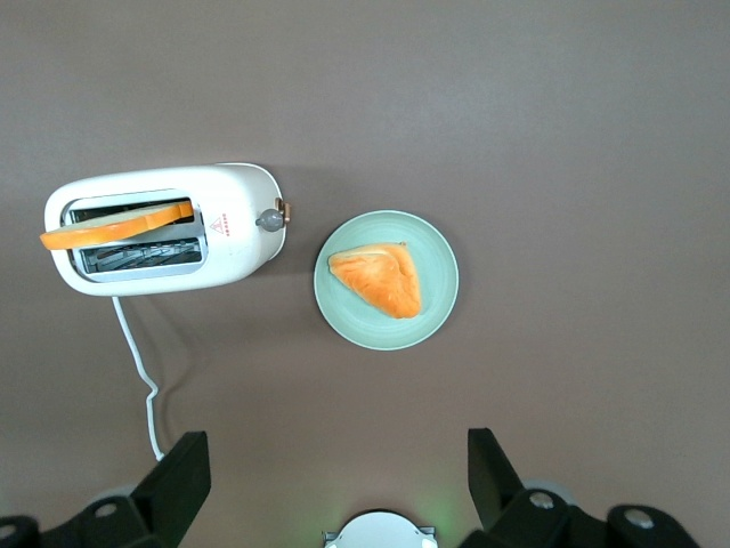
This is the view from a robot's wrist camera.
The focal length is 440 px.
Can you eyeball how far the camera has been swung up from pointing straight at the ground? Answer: 13 degrees.
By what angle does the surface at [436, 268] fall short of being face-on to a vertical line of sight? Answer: 13 degrees.
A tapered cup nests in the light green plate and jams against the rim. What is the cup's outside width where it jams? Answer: 18.6 centimetres.
